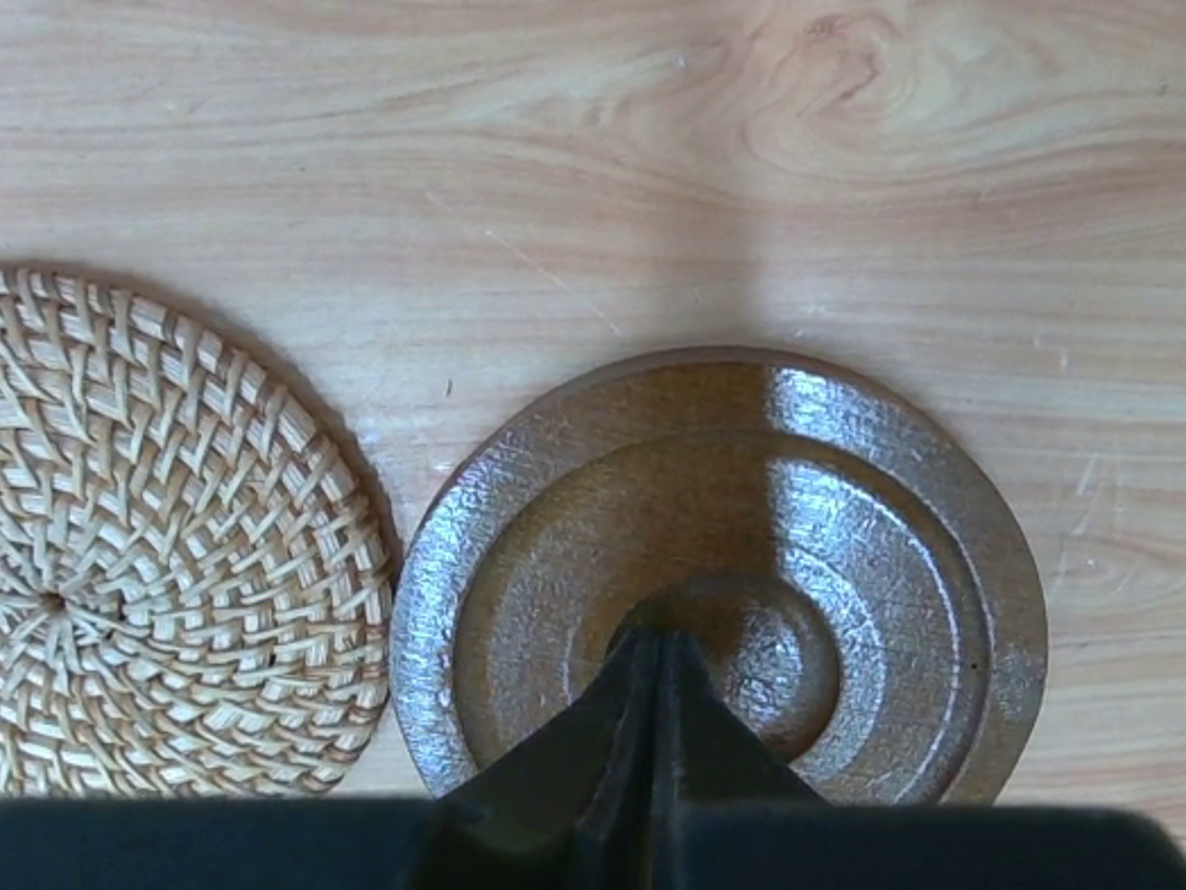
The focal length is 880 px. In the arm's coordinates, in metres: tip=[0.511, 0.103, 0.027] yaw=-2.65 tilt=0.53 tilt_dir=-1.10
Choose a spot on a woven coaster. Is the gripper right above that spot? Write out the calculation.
Woven coaster: at (184, 567)
Going straight down, the gripper lands at: (660, 635)
Offset right in the picture: about -0.078 m
Offset up in the picture: about 0.016 m
Picture right, in the arm's axes = (cos(yaw), sin(yaw)) = (cos(-2.65), sin(-2.65)) = (-0.882, -0.472)
Picture up, in the arm's axes = (-sin(yaw), cos(yaw)) = (0.472, -0.882)
Move = offset right * picture right + offset up * picture up = -0.078 * (-0.882, -0.472) + 0.016 * (0.472, -0.882) = (0.076, 0.023) m
Goal = tip + move = (0.511, 0.103) + (0.076, 0.023) = (0.587, 0.126) m
Length of the move = sqrt(0.076^2 + 0.023^2) = 0.079 m
Lined up (within 0.02 m)? 0.079 >= 0.02, so no
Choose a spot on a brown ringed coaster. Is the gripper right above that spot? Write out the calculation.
Brown ringed coaster: at (752, 499)
Going straight down, the gripper lands at: (660, 635)
Offset right in the picture: about 0.015 m
Offset up in the picture: about 0.027 m
Picture right, in the arm's axes = (cos(yaw), sin(yaw)) = (cos(-2.65), sin(-2.65)) = (-0.882, -0.472)
Picture up, in the arm's axes = (-sin(yaw), cos(yaw)) = (0.472, -0.882)
Move = offset right * picture right + offset up * picture up = 0.015 * (-0.882, -0.472) + 0.027 * (0.472, -0.882) = (0.000, -0.031) m
Goal = tip + move = (0.511, 0.103) + (0.000, -0.031) = (0.511, 0.072) m
Length of the move = sqrt(0.000^2 + (-0.031)^2) = 0.031 m
Lined up (within 0.02 m)? 0.031 >= 0.02, so no
